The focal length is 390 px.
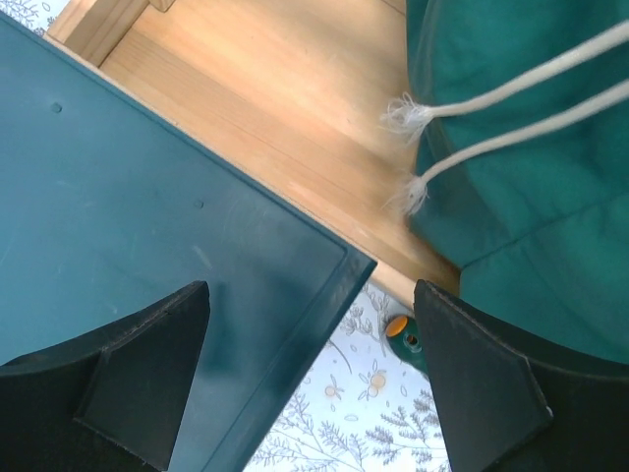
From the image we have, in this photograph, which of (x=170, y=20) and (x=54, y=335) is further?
(x=170, y=20)

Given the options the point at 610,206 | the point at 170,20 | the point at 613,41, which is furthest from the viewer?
the point at 170,20

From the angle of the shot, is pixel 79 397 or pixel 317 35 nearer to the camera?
pixel 79 397

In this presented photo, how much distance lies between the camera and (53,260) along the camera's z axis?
0.17 metres

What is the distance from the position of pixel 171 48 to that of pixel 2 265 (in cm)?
24.8

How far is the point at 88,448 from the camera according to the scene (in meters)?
0.07

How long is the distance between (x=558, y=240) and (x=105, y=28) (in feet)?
1.20

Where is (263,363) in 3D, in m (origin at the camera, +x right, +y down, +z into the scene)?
(-0.023, 0.055, 0.173)

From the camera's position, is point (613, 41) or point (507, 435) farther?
point (613, 41)

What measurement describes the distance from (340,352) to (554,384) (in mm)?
281

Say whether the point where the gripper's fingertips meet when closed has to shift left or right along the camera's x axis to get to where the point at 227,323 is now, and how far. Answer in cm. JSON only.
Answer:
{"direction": "left", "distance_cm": 3.8}

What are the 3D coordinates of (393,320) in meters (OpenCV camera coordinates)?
(0.066, 0.067, 0.325)

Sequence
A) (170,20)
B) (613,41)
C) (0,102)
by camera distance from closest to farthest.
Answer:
(613,41) → (0,102) → (170,20)

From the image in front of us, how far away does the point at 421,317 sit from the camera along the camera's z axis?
0.14 meters

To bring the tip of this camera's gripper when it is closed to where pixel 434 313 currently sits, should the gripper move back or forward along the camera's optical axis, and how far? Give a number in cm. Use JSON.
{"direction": "back", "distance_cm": 2.3}

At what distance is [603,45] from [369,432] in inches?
12.24

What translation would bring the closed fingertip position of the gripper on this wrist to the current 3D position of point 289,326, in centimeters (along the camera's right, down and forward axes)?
(-1.0, 2.0, 2.5)

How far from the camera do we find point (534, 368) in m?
0.07

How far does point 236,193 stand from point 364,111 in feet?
0.67

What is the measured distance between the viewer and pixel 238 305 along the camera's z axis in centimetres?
17.5

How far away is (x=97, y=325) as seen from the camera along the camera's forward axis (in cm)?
17.2

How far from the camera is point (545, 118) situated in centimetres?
16.5

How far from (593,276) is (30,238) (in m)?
0.24

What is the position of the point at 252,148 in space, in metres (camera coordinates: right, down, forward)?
(-0.055, -0.080, 0.338)

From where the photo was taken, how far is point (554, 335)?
19.5 centimetres

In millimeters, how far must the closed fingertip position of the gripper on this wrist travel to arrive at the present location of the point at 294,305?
29

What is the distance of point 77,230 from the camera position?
0.17 m
